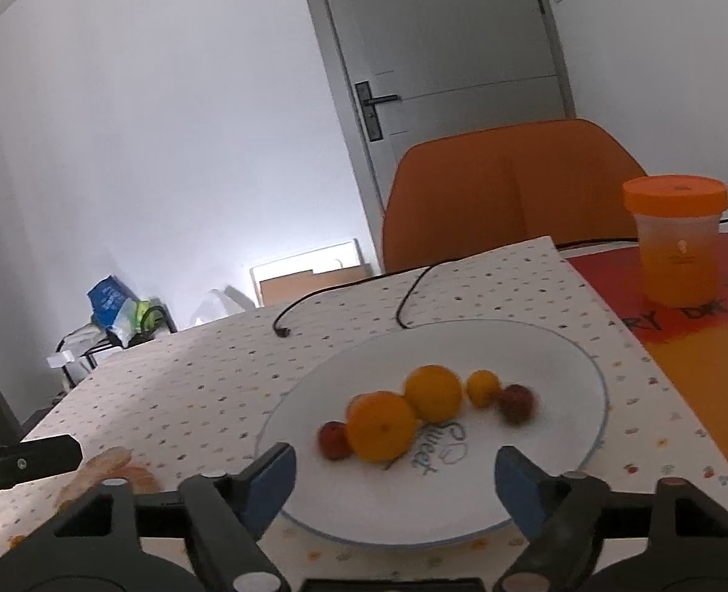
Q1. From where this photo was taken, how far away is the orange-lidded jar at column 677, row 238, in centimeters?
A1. Estimated at 31.9 cm.

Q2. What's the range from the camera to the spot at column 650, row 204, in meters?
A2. The spot at column 650, row 204 sits about 0.324 m away.

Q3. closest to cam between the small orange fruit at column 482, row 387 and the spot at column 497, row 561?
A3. The spot at column 497, row 561 is closer to the camera.

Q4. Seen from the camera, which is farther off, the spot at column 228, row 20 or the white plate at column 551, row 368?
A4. The spot at column 228, row 20 is further.

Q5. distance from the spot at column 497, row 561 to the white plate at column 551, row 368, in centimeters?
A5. Looks like 13.2 cm.

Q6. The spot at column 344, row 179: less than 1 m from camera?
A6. nope

